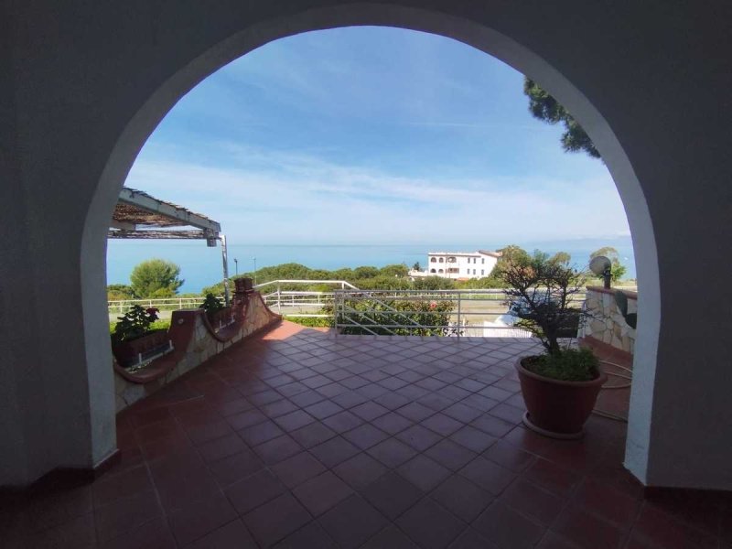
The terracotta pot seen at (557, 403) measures 0.54 meters across.
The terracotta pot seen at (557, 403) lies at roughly 2.77 meters from the camera.
